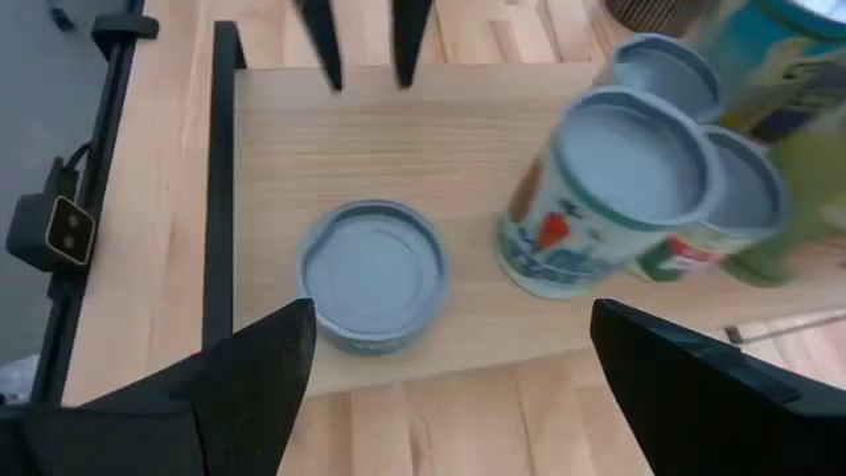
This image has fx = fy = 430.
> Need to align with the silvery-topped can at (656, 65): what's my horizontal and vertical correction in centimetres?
11.7 cm right and 6.4 cm up
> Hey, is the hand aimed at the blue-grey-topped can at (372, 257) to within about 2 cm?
no
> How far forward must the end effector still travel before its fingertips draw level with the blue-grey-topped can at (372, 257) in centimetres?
7.4 cm
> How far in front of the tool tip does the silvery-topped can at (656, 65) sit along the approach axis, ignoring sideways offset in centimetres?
15.6 cm
